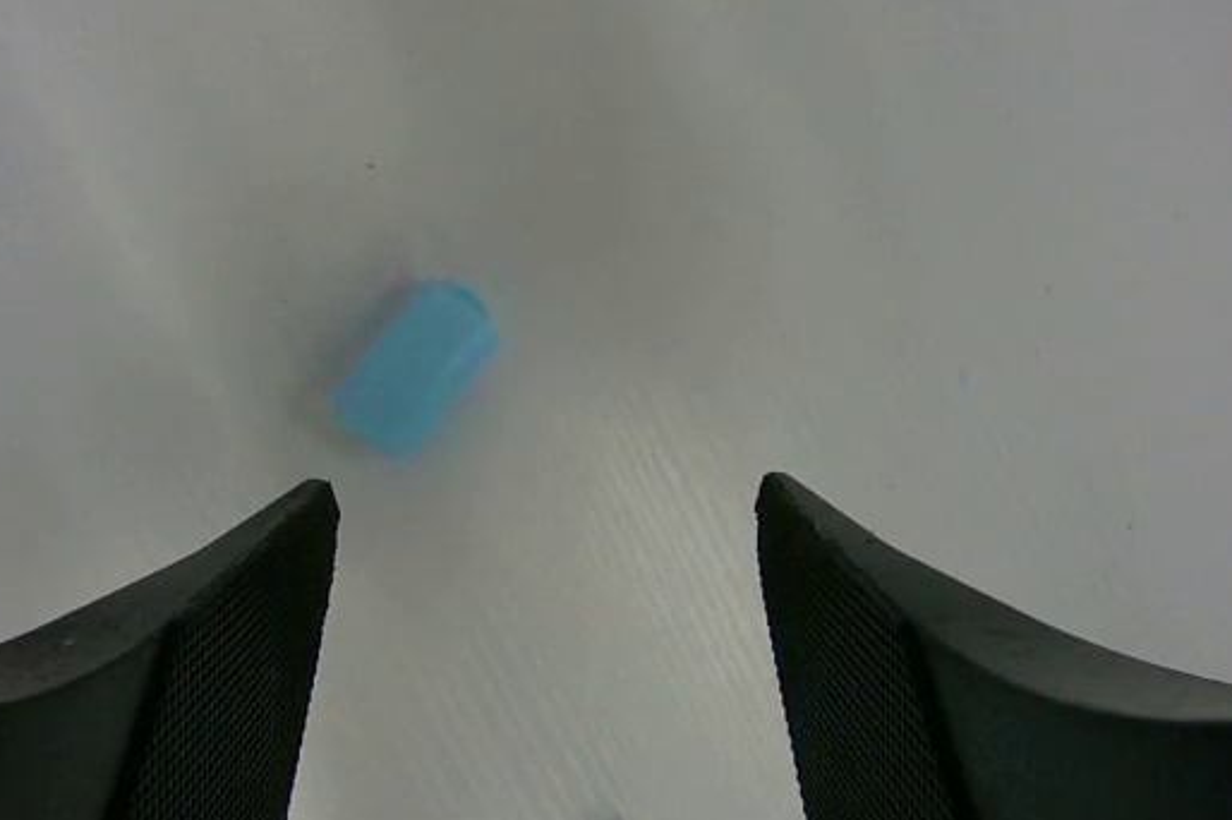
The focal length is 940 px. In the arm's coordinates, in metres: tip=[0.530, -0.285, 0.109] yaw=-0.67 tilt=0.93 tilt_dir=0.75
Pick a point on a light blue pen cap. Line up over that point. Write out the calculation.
Light blue pen cap: at (423, 363)
Going straight down, the gripper lands at: (475, 467)
Gap right in the image ≈ -0.013 m
Gap up in the image ≈ 0.025 m
Image right, in the arm's axes = (cos(yaw), sin(yaw)) = (cos(-0.67), sin(-0.67)) = (0.784, -0.621)
Image up, in the arm's axes = (-sin(yaw), cos(yaw)) = (0.621, 0.784)
Move = gap right × image right + gap up × image up = -0.013 × (0.784, -0.621) + 0.025 × (0.621, 0.784) = (0.005, 0.028) m
Goal = tip + move = (0.530, -0.285) + (0.005, 0.028) = (0.535, -0.257) m
Length of the move = √(0.005² + 0.028²) = 0.028 m
Lined up before moving (within 0.02 m)? 0.028 ≥ 0.02, so no
